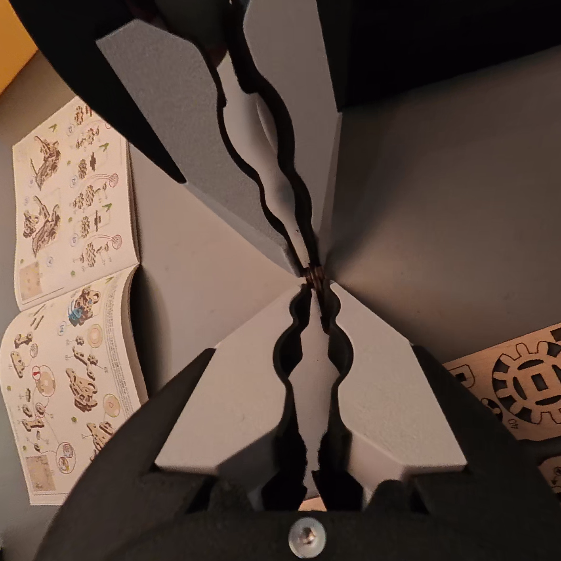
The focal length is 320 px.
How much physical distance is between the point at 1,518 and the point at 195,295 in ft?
0.853

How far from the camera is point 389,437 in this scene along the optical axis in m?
0.064

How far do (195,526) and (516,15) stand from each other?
0.184 m

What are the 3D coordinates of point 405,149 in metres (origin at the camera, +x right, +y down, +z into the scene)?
(0.058, -0.059, 0.148)

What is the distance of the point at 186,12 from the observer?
121 mm

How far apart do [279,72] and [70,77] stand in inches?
2.35

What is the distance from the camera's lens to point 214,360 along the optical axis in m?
0.092

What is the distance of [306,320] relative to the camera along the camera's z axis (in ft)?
0.418

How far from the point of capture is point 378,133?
15.6 centimetres

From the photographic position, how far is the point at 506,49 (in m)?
0.128

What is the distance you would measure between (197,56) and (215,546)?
0.123 meters

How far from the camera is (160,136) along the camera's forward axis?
0.375 ft

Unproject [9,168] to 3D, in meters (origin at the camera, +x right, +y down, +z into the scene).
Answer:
(-0.240, -0.096, 0.334)

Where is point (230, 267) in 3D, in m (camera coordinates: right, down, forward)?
(-0.027, -0.006, 0.189)

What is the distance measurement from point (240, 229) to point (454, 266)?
0.299 ft

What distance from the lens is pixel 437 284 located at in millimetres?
130

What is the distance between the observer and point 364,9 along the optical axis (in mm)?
148
